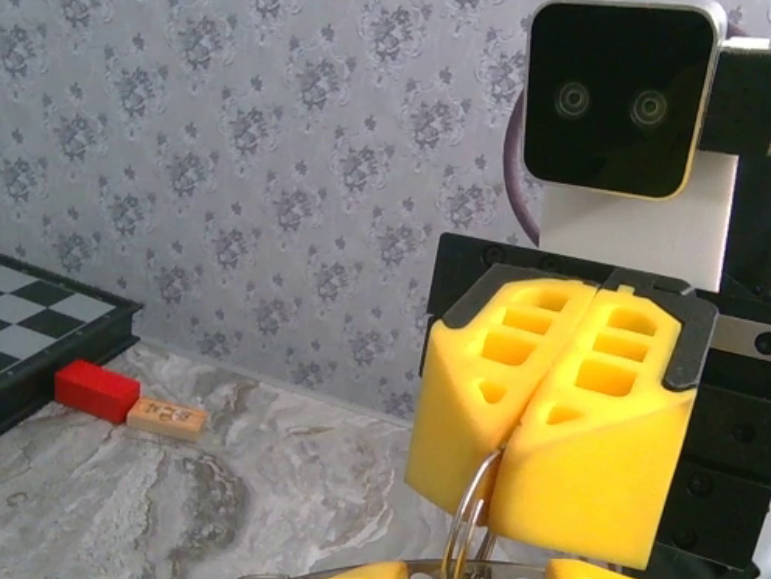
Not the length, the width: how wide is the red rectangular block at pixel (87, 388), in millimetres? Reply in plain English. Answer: To grasp the red rectangular block at pixel (87, 388), the gripper must open about 40 mm.
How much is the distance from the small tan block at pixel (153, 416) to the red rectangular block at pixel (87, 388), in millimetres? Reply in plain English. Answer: Measured point to point, the small tan block at pixel (153, 416) and the red rectangular block at pixel (87, 388) are 56 mm apart.
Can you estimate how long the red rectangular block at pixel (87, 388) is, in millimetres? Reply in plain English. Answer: The longest visible dimension of the red rectangular block at pixel (87, 388) is 67 mm.
